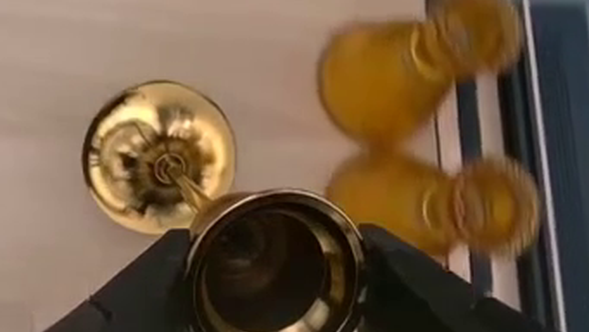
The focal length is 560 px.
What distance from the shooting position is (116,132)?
0.255 metres

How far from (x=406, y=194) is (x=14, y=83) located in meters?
0.192

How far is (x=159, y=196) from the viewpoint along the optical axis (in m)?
0.256

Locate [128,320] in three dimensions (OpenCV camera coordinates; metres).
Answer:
(-0.020, 0.019, 0.066)

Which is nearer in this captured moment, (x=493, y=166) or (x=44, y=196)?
(x=493, y=166)

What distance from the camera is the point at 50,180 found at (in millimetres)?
255

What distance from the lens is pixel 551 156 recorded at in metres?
0.730

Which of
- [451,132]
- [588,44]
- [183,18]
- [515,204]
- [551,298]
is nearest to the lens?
[515,204]

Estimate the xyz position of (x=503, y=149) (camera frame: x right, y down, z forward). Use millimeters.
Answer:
(177, -14, 509)

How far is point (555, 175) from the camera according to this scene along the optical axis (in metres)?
0.725

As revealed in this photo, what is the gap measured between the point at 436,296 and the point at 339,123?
22.5cm

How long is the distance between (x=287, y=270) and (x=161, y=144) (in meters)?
0.163

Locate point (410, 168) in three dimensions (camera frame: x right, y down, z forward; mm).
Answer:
(54, 1, 278)

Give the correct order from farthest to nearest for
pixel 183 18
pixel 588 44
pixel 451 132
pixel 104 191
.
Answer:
pixel 588 44, pixel 451 132, pixel 183 18, pixel 104 191

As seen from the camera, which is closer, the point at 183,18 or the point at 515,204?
the point at 515,204

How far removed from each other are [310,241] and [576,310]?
2.306 ft

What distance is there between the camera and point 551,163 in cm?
72.9

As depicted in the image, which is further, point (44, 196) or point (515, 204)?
point (44, 196)

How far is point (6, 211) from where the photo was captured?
24.7cm

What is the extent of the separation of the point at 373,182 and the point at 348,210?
0.061 ft

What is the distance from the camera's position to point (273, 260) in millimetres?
113

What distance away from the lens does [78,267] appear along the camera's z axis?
0.255m

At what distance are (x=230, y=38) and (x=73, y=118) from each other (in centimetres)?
9.1
